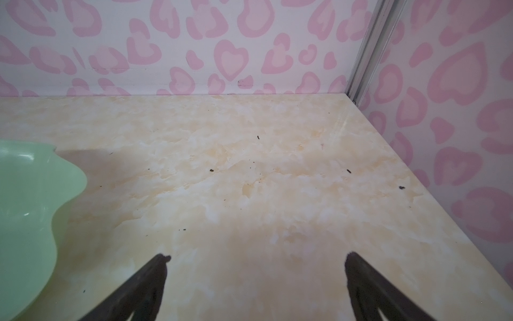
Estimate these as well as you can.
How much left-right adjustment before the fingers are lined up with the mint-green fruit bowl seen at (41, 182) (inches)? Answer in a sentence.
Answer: The horizontal offset in the image from the tool tip to the mint-green fruit bowl seen at (41, 182) is 8.0 inches to the left.
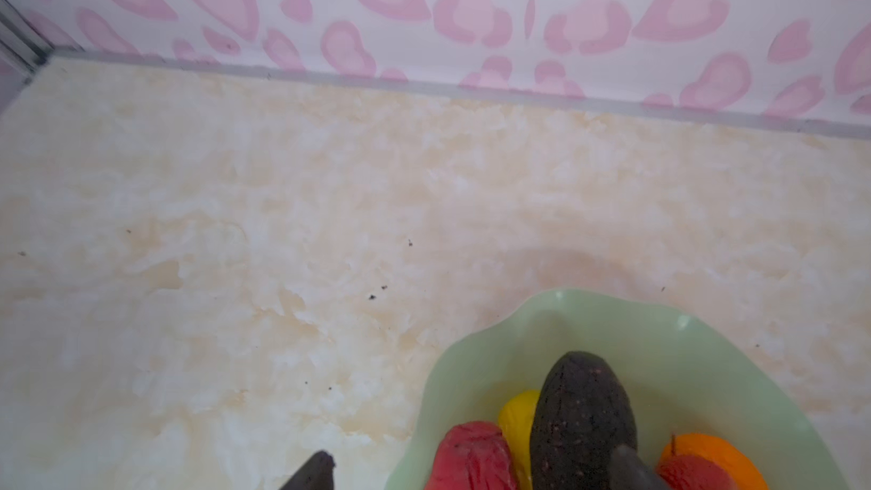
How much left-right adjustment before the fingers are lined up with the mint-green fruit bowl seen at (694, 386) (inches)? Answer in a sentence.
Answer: The horizontal offset in the image from the tool tip to the mint-green fruit bowl seen at (694, 386) is 5.1 inches to the right.
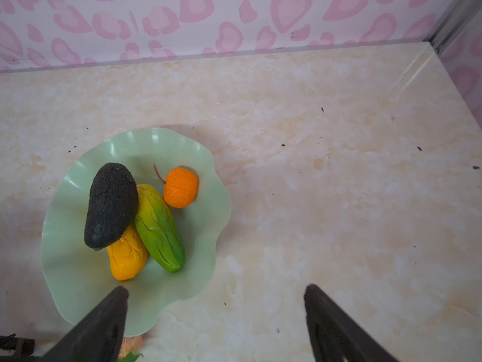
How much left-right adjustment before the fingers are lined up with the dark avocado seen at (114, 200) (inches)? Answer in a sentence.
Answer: The horizontal offset in the image from the tool tip to the dark avocado seen at (114, 200) is 4.1 inches to the left.
